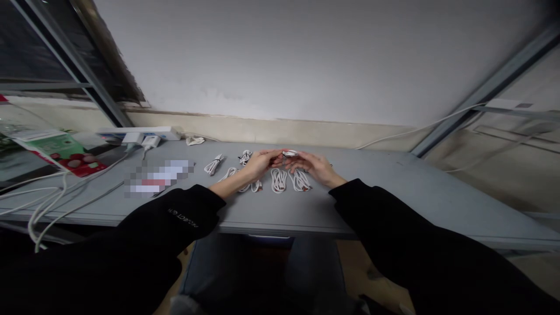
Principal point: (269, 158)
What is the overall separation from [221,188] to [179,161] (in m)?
0.21

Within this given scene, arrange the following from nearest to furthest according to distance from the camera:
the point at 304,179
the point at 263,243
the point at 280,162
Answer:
the point at 280,162 → the point at 304,179 → the point at 263,243

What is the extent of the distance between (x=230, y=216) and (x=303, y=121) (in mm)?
445

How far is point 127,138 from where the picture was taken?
0.45 meters

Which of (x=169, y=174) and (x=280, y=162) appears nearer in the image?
(x=280, y=162)

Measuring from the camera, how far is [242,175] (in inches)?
10.44

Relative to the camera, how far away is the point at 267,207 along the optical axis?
27.9 cm

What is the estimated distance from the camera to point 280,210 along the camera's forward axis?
27.3cm

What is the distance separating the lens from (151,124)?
530mm

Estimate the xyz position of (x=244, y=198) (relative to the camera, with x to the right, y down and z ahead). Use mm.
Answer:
(-53, 116, 298)

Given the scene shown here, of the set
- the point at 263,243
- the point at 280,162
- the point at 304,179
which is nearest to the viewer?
the point at 280,162

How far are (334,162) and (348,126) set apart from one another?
0.20 m

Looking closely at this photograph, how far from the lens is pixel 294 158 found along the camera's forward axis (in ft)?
1.02

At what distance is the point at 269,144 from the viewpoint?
21.92 inches

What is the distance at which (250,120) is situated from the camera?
0.50 metres

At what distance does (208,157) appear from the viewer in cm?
44.7

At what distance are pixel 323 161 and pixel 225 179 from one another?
7.84 inches

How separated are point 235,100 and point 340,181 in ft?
1.46

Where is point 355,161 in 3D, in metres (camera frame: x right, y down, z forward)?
(0.290, 0.013, 0.462)

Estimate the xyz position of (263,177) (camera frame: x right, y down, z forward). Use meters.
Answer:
(-0.014, 0.070, 0.366)

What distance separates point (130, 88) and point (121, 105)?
9.5 cm

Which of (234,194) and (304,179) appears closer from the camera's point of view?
(234,194)
